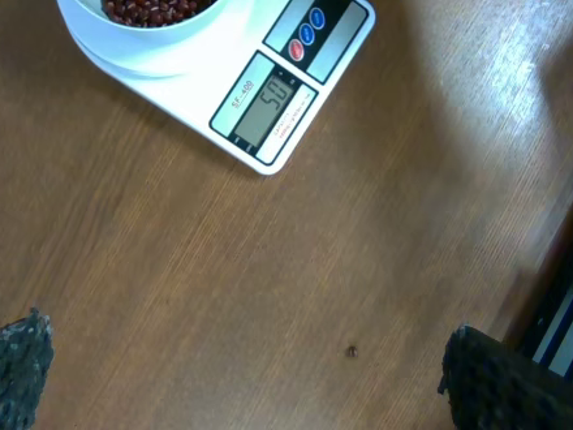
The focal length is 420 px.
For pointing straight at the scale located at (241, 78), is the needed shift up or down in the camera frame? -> Up
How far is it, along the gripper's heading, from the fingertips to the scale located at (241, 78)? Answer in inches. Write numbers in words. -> Ten inches
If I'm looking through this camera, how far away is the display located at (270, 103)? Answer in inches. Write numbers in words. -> Twelve inches
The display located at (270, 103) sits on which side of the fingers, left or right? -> Right
